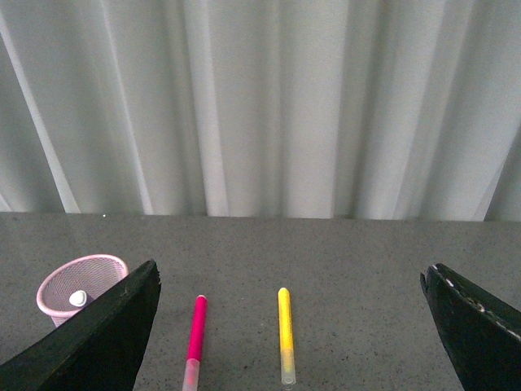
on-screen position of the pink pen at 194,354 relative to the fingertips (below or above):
below
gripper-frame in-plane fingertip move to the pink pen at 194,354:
left by 86 mm; down by 276 mm
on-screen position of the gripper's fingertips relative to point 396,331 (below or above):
above
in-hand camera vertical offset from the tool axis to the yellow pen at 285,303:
down by 272 mm
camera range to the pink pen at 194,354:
377 mm
